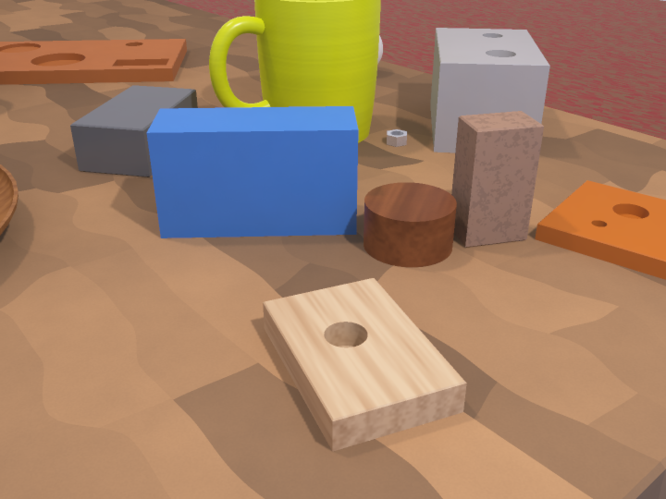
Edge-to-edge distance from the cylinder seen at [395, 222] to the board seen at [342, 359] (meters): 0.033
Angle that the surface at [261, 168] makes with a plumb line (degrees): 0
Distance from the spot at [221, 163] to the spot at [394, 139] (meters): 0.157
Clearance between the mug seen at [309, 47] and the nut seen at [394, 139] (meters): 0.013
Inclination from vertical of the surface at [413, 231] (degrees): 0
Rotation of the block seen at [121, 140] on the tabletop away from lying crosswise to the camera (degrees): 78
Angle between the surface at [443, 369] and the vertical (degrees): 90
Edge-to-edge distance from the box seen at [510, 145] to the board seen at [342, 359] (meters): 0.066
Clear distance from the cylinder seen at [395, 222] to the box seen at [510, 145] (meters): 0.004
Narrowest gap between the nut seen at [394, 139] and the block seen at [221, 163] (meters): 0.090
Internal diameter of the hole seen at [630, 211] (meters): 0.017
